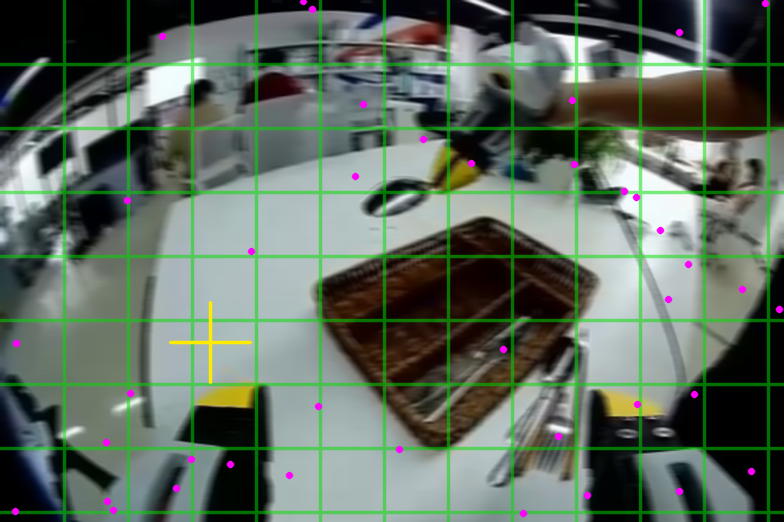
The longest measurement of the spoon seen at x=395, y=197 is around 7 cm.
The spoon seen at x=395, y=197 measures 4 cm across.
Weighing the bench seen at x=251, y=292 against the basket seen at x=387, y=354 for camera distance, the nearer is the basket.
